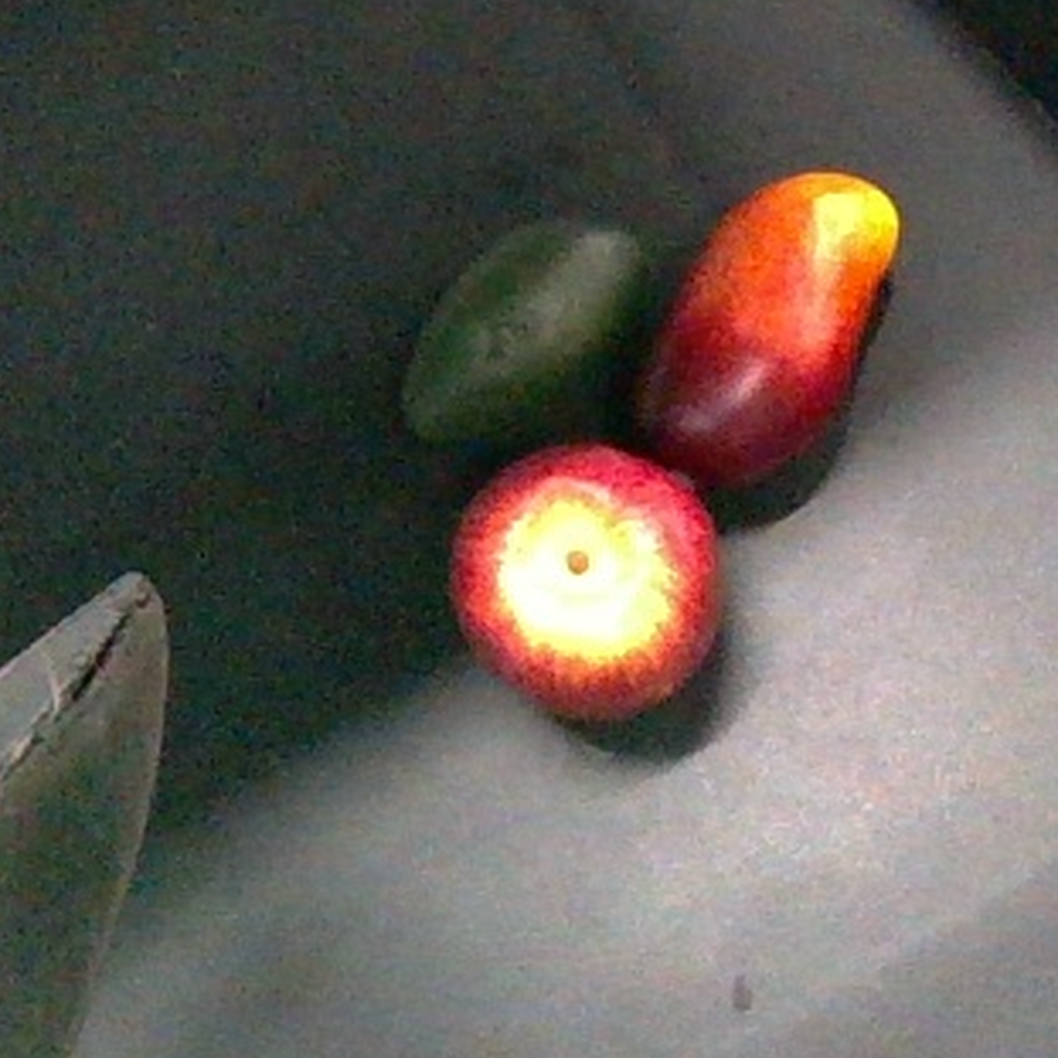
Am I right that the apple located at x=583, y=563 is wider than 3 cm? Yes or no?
yes
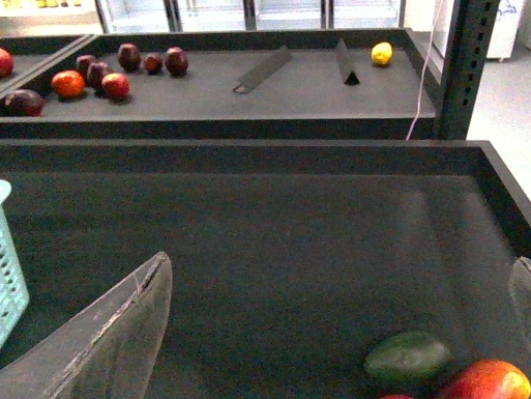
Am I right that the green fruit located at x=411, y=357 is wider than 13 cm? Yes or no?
no
